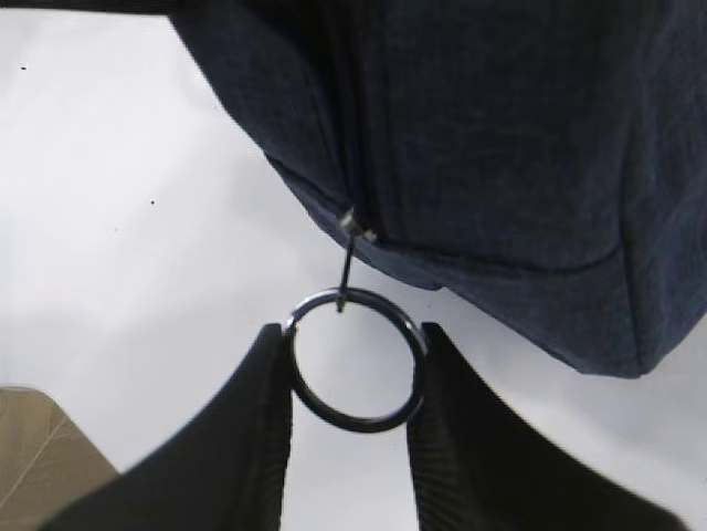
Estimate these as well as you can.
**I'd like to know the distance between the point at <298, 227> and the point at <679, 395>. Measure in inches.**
Around 6.6 in

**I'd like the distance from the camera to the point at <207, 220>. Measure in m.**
Around 0.286 m

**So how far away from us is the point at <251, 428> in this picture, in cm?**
Around 7.7 cm

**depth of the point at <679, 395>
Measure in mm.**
Around 183 mm

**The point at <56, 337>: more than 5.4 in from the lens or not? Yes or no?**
Yes

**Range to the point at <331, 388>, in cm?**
Around 22.8 cm

